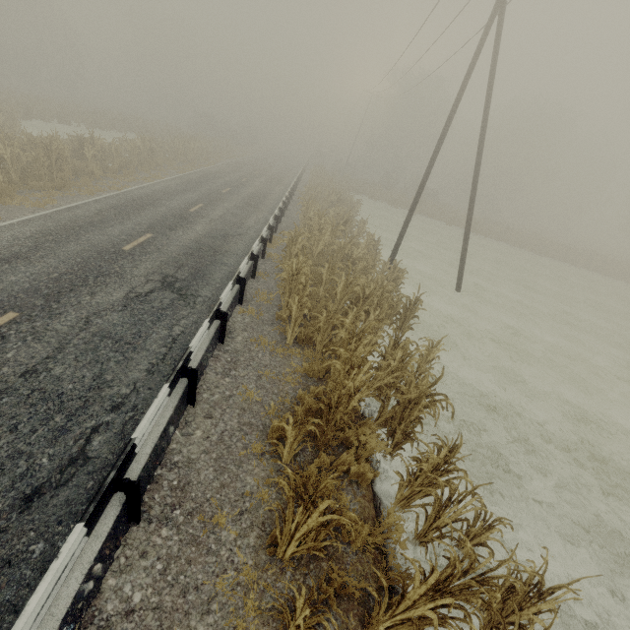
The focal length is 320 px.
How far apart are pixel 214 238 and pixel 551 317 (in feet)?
60.7

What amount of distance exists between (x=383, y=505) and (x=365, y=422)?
148 centimetres

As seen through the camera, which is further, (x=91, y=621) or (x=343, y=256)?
(x=343, y=256)

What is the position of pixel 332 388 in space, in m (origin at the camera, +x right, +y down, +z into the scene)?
(0.39, 1.66, 7.13)

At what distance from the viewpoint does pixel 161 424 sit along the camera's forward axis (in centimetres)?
516

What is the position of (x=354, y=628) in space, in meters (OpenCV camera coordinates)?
(0.47, 3.71, 3.72)

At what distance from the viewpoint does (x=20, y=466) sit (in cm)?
407

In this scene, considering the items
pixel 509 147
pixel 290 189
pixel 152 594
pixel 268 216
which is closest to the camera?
pixel 152 594

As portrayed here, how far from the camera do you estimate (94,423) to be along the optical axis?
15.8 feet

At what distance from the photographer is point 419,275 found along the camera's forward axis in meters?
18.8

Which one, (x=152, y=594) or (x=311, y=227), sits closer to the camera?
(x=152, y=594)

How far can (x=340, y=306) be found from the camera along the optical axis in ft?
31.2

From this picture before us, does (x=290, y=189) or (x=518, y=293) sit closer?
(x=518, y=293)

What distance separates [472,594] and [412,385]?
340cm

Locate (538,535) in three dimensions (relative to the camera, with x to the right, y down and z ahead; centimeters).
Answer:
(422, 417, 594)

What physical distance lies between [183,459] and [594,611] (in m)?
6.98

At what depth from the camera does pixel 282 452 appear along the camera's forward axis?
5.14 meters

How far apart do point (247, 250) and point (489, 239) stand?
32.3m

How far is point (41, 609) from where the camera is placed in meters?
2.67

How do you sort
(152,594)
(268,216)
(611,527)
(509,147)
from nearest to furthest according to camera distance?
(152,594) → (611,527) → (268,216) → (509,147)

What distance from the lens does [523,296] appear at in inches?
789
